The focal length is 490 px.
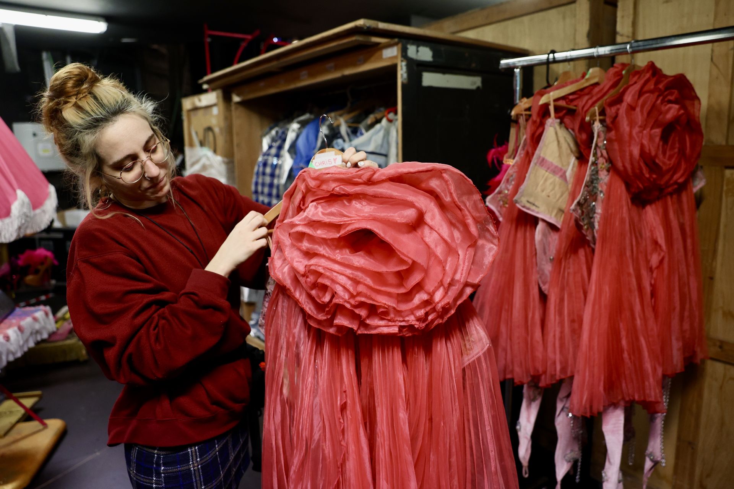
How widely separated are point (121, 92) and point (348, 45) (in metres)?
0.90

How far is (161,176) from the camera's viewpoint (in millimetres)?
1019

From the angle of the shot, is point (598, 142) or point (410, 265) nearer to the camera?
point (410, 265)

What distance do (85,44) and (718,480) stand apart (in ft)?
21.4

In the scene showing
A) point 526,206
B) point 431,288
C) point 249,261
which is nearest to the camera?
point 431,288

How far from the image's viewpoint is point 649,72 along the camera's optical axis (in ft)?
4.36

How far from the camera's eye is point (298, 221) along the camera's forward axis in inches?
32.9

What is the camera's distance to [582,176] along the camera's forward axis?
4.61 feet

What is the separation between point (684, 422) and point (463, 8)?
12.1 feet

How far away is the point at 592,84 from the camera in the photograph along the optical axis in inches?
57.7

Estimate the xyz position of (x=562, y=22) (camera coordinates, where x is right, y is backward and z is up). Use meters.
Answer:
(0.78, -1.97, 0.88)

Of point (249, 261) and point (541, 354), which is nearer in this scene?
point (249, 261)

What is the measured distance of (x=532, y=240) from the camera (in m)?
1.49

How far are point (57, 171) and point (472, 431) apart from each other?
635 centimetres

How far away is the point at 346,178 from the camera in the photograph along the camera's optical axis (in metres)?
0.83

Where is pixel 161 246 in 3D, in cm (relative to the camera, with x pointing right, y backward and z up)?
(-42, -102, 0)

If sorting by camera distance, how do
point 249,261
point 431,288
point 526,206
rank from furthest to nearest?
1. point 526,206
2. point 249,261
3. point 431,288

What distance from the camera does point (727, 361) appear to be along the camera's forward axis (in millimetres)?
1678

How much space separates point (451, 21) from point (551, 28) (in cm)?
55

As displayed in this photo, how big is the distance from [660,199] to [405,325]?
104 cm

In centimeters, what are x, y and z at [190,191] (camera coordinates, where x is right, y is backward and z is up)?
(-41, -115, 12)

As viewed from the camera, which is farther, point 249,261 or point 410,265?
point 249,261

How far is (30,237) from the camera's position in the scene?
5.34m
